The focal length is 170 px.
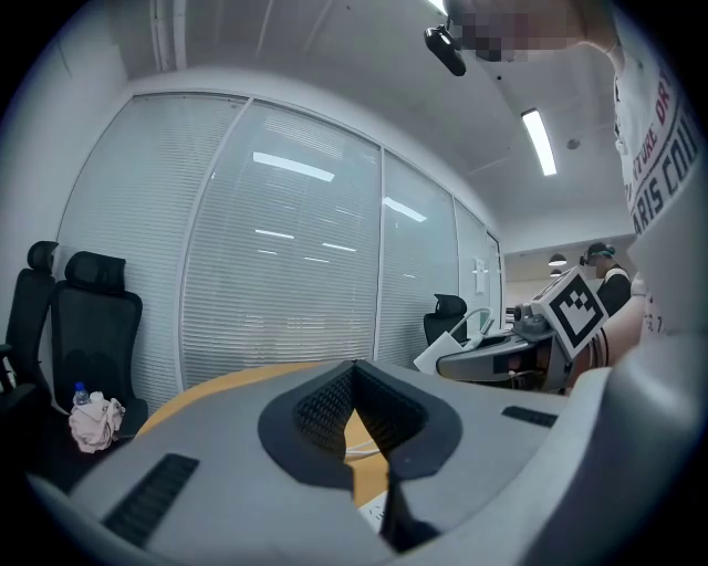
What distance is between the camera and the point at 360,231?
103.6cm

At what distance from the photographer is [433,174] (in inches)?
61.47

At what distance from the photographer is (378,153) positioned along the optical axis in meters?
1.19

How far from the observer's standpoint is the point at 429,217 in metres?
1.41

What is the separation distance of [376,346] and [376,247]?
0.65 metres

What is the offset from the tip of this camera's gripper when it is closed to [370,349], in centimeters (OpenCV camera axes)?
(9.6, 38.8, 89.8)

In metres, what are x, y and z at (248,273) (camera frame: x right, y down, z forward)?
(-0.501, -0.033, 0.718)

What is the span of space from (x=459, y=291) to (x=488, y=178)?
2.17m

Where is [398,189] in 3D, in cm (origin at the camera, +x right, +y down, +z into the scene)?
(36.9, -74.5, 123.9)

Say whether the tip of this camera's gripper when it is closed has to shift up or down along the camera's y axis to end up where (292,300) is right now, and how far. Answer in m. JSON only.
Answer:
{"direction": "down", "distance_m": 0.046}

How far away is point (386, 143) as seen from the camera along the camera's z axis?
125.4 centimetres

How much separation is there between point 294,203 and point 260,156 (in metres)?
0.37

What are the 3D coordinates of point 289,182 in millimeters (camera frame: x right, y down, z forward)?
(-364, -555, 833)

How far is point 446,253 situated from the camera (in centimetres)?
149.5

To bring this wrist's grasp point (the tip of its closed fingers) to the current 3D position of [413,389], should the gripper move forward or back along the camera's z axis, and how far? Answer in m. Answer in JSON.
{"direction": "back", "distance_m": 0.045}

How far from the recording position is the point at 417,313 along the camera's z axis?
48.16 inches

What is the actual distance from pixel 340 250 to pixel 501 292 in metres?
3.24

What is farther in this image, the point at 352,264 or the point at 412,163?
the point at 412,163

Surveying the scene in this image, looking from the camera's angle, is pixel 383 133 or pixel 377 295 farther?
pixel 383 133

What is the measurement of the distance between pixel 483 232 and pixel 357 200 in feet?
7.57

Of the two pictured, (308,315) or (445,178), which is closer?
(308,315)

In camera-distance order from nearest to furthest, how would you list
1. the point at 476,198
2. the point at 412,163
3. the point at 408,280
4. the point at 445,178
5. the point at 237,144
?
1. the point at 237,144
2. the point at 408,280
3. the point at 412,163
4. the point at 445,178
5. the point at 476,198

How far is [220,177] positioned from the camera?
0.65 m

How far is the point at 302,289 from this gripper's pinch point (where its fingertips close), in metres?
0.78

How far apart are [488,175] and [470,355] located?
3.29 m

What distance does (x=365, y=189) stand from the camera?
1.08 meters

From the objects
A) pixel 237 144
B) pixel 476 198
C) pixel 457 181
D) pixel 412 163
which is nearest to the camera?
pixel 237 144
